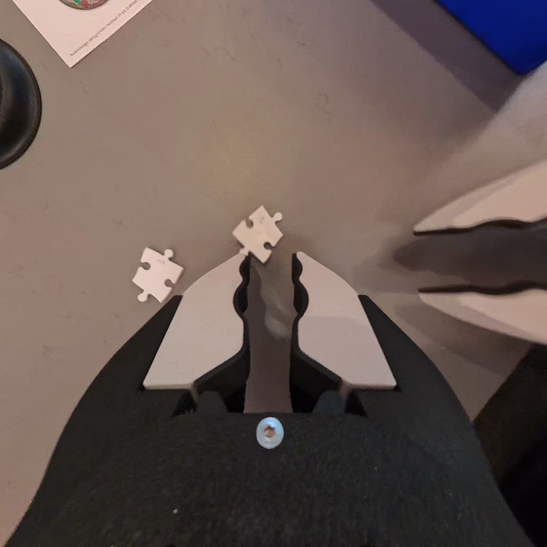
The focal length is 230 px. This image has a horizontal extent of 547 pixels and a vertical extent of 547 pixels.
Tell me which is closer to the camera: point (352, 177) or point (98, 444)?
point (98, 444)

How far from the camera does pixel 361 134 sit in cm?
15.9

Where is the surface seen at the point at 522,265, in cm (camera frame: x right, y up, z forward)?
(18.0, 0.6, 16.6)

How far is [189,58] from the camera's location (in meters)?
0.154

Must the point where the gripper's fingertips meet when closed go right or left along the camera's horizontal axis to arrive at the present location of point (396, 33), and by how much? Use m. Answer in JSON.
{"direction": "right", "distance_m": 0.085}

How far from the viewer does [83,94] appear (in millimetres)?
152

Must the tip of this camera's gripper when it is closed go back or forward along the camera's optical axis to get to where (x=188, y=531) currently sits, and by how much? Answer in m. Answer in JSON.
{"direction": "back", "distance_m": 0.106}

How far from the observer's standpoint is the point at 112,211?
0.156 metres

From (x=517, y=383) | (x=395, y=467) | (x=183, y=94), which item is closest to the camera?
(x=395, y=467)

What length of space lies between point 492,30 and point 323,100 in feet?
0.377

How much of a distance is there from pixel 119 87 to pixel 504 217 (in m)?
0.233

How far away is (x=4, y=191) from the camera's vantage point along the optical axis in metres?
0.153

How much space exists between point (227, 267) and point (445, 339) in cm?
16.5

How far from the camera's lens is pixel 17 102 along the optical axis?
143mm

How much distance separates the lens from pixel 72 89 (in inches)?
5.99

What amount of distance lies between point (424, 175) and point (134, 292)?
0.714 ft

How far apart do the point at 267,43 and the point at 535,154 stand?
20.2cm

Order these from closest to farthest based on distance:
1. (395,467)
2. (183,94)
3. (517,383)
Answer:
(395,467) < (183,94) < (517,383)

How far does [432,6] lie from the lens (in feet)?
0.513

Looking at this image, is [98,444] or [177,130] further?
[177,130]

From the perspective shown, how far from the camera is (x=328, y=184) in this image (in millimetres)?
160

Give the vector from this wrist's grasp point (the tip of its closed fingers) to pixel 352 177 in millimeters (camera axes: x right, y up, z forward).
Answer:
(57, 57, 17)

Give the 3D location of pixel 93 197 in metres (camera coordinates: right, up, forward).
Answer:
(-0.122, 0.052, 0.155)

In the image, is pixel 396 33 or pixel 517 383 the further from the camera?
pixel 517 383

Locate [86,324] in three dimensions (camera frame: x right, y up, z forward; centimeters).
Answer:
(-12.9, -3.5, 15.8)

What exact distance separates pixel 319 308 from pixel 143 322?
5.16 inches

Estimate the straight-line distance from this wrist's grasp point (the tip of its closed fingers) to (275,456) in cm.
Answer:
10.8
